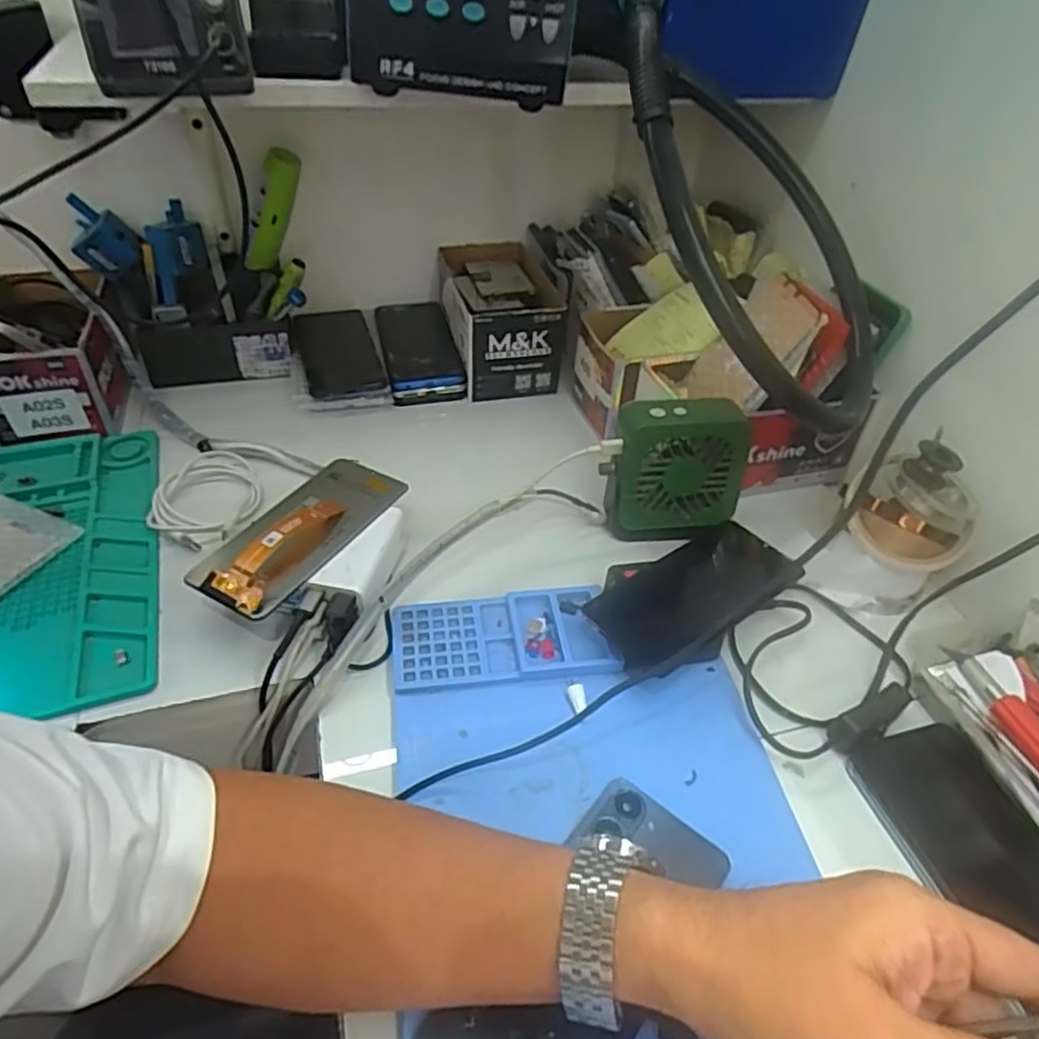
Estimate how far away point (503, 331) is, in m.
0.700
